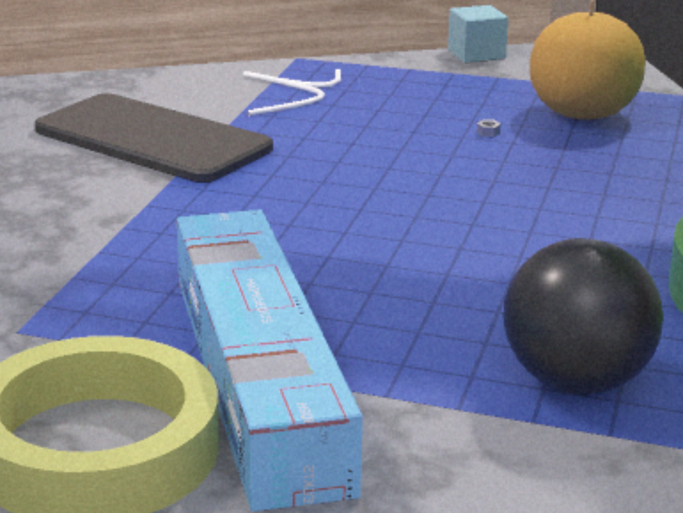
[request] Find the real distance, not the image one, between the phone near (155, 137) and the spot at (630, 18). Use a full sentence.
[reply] The spot at (630, 18) lies at a distance from the phone near (155, 137) of about 119.3 centimeters.
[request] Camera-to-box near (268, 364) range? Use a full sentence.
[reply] From the viewpoint of this photo, the box near (268, 364) is 56.7 centimeters away.
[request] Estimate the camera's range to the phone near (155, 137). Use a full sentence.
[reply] The camera sees the phone near (155, 137) at a depth of 86.9 centimeters.
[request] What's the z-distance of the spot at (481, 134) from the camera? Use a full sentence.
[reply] The distance between the lens and the spot at (481, 134) is 89.8 centimeters.
